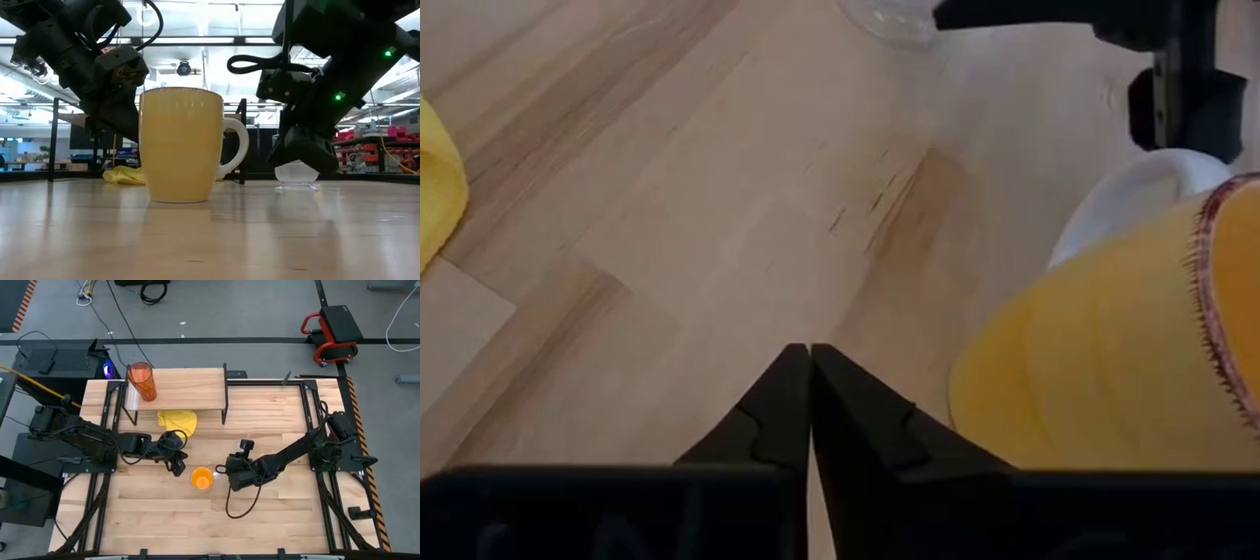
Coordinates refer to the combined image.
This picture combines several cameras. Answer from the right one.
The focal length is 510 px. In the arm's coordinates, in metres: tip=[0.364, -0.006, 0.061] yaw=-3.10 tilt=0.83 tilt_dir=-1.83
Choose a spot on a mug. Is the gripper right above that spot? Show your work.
Mug: pixel (1093, 359)
Where the gripper would land: (739, 423)
Gap right in the image ≈ 0.075 m
Gap up in the image ≈ 0.008 m
Image right, in the arm's axes = (cos(yaw), sin(yaw)) = (cos(-3.10), sin(-3.10)) = (-0.999, -0.042)
Image up, in the arm's axes = (-sin(yaw), cos(yaw)) = (0.042, -0.999)
Move = gap right * image right + gap up * image up = 0.075 * (-0.999, -0.042) + 0.008 * (0.042, -0.999) = (-0.075, -0.011) m
Target = tip + move = (0.364, -0.006) + (-0.075, -0.011) = (0.289, -0.017) m
Length of the move = sqrt((-0.075)^2 + (-0.011)^2) = 0.076 m
Lined up (within 0.02 m)? 0.076 >= 0.02, so no
